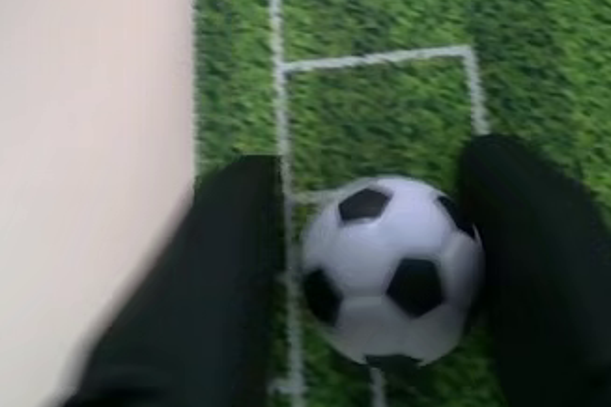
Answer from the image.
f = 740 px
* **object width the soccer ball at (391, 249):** 21 mm
